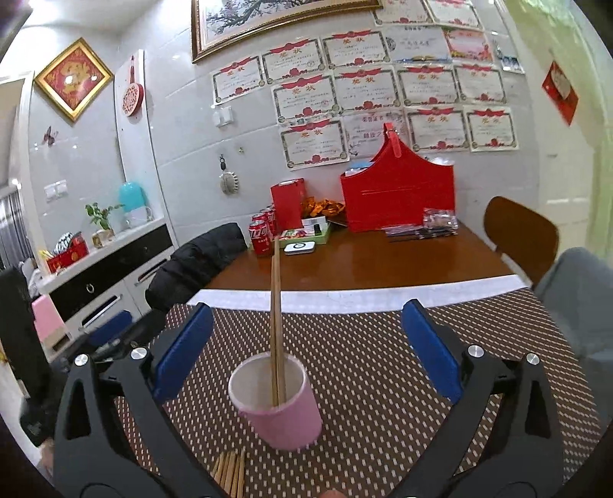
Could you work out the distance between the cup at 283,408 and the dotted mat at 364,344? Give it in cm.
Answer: Roughly 21.8 cm in a straight line.
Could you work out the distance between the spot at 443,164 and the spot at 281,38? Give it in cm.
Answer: Roughly 87.5 cm in a straight line.
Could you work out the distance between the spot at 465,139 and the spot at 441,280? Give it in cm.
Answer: Roughly 71.2 cm in a straight line.
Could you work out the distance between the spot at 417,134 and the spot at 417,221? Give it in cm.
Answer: Roughly 37.7 cm in a straight line.
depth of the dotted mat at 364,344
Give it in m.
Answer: Approximately 0.346 m.
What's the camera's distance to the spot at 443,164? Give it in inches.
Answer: I'd estimate 26.8 in.
